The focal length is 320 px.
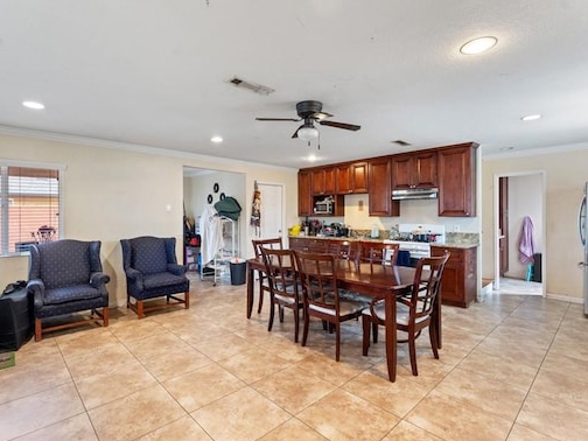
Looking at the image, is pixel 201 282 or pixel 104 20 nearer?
pixel 104 20

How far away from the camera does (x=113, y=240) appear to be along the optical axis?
4.47 meters

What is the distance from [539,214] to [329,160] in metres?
4.41

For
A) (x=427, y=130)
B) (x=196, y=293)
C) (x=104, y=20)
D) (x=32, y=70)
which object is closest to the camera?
(x=104, y=20)

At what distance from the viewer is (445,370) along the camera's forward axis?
2781 millimetres

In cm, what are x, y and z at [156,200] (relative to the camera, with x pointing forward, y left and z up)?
(493, 216, 32)

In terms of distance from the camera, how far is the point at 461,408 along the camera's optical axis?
2.23 meters

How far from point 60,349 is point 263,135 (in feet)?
10.8

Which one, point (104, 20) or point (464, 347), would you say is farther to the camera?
point (464, 347)

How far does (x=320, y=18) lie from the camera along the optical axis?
1.78 meters

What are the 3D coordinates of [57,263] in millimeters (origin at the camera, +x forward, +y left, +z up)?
(3698, 2852, -515)

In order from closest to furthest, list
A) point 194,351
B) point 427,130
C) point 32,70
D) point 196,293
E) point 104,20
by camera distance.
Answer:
1. point 104,20
2. point 32,70
3. point 194,351
4. point 427,130
5. point 196,293

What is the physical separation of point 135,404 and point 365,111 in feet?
10.6

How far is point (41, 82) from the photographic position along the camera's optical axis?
2.46 meters

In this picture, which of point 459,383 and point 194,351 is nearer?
point 459,383

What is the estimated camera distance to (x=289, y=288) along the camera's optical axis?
3.84m

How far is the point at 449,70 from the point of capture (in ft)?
8.05

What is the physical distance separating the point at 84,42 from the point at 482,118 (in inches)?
147

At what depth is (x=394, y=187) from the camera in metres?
5.69

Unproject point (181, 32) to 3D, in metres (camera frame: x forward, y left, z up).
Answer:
(1.86, 0.66, 1.09)

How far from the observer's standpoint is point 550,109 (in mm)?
3352

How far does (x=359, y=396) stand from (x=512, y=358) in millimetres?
1670

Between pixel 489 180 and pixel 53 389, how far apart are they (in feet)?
21.5
